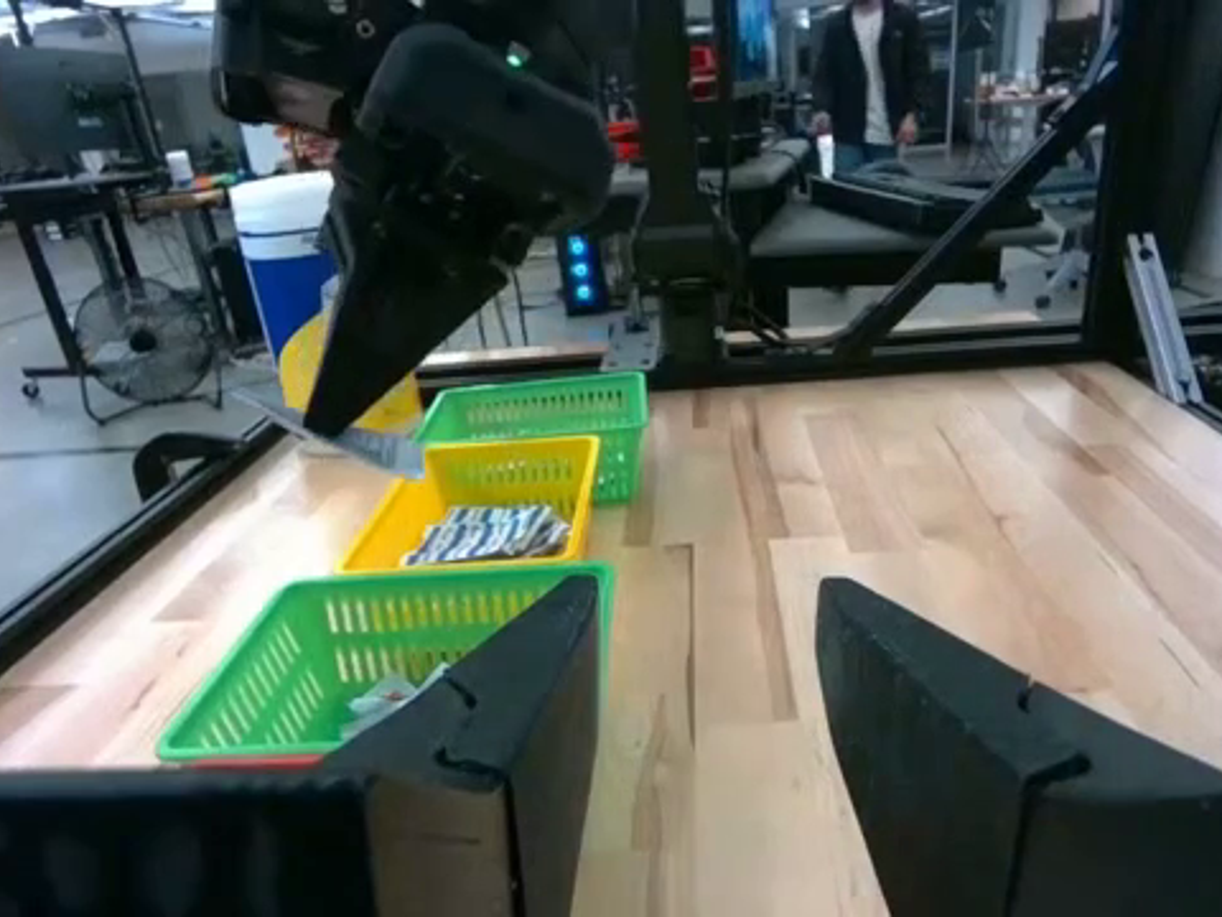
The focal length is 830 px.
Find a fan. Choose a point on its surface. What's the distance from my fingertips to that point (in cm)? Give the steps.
Where the fingertips would meet: pixel (713, 611), depth ≈ 11.0 cm
Fan: pixel (146, 340), depth ≈ 349.7 cm
Forward = object depth - fingertip depth = 349.7 - 11.0 = 338.7 cm
Right of the fingertips ≈ -210.4 cm
Down from the fingertips ≈ -56.2 cm
Total distance = √(forward² + right² + down²) = √(338.7² + (-210.4)² + (-56.2)²) = 402.7 cm
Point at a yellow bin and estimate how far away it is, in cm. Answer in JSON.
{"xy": [523, 472], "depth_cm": 56.7}
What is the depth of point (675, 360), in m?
0.80
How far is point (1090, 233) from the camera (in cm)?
76.2
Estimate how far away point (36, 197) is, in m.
3.31
